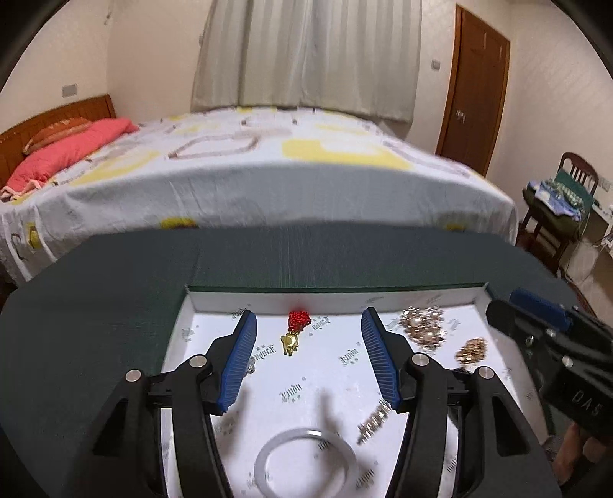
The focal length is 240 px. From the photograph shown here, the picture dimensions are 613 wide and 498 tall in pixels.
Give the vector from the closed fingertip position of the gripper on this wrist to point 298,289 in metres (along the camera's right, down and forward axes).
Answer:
(-0.009, -0.005, 0.075)

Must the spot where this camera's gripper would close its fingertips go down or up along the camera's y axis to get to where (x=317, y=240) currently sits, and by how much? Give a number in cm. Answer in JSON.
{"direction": "up", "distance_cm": 5.8}

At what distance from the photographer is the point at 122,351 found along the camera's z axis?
0.163 meters

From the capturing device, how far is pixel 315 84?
1.320 meters

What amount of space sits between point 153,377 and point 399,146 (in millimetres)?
787

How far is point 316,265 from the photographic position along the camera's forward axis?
303mm

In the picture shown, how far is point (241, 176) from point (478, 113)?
234.8 centimetres

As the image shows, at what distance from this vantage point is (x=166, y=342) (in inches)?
5.85

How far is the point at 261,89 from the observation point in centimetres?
128.4

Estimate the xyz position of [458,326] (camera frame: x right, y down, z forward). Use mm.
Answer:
(165, 78, 212)

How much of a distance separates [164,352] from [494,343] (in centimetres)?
32.4

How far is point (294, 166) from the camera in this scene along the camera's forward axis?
36.8 centimetres

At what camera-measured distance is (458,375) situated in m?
0.068

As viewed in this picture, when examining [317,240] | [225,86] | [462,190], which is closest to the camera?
[317,240]

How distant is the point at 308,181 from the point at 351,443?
0.361m

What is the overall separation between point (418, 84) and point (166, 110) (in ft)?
6.537

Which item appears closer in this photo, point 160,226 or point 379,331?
point 379,331

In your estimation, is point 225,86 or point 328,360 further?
point 225,86

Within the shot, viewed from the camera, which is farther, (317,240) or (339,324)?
(317,240)

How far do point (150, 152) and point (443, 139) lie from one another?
2.155 meters

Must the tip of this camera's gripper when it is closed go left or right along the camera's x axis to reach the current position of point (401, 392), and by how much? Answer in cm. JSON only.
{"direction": "right", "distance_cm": 3.0}

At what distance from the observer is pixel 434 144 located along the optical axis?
5.657ft

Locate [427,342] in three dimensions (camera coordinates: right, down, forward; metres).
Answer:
(0.115, 0.084, 0.196)

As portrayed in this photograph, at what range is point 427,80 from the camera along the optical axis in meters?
1.333

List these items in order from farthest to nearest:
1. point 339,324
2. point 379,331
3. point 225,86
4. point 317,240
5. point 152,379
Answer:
point 225,86 → point 317,240 → point 339,324 → point 379,331 → point 152,379

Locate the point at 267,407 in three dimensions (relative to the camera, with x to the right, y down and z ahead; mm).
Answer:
(-31, 113, 147)

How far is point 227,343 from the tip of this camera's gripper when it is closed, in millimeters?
54
